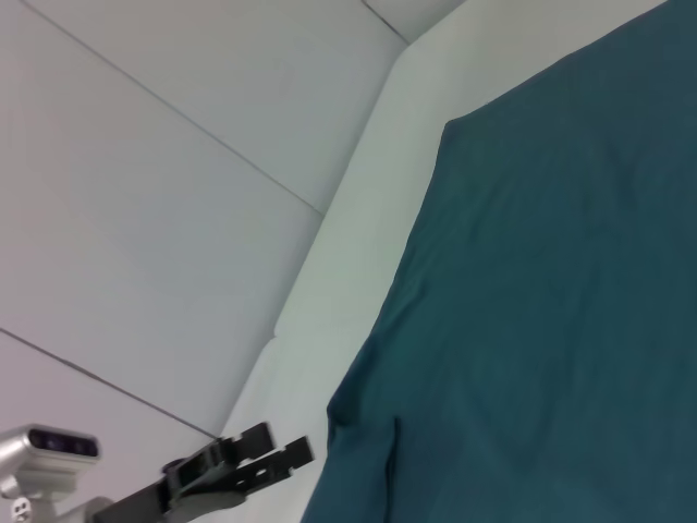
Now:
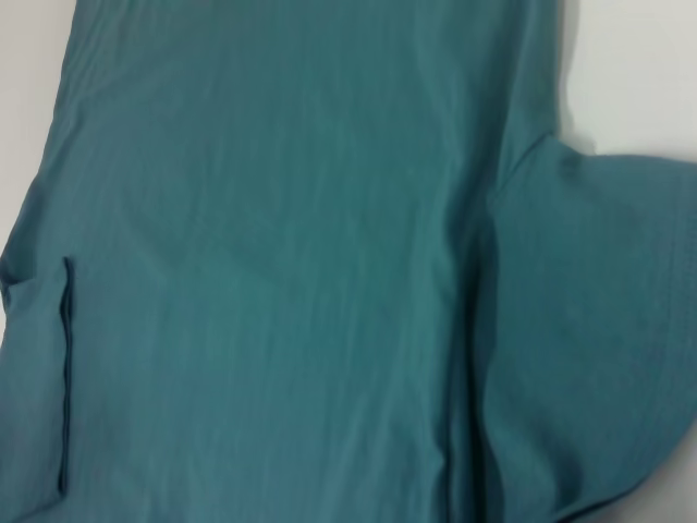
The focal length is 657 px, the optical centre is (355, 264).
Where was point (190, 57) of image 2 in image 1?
[551, 266]
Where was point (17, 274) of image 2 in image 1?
[343, 415]
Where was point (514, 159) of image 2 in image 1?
out of view
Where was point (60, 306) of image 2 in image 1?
[386, 462]
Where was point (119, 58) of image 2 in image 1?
[470, 246]
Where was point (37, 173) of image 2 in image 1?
[373, 327]
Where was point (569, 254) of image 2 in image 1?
out of view
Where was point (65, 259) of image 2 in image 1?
[395, 420]
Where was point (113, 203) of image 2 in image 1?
[451, 381]
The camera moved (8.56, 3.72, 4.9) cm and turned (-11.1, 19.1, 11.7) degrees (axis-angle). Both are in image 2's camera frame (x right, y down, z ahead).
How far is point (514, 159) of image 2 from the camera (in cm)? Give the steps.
Same point in image 1: out of view, so can't triangulate
Estimated depth ≈ 26.3 cm
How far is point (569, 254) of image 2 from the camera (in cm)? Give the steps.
Same point in image 1: out of view, so can't triangulate
Estimated depth ≈ 24.0 cm
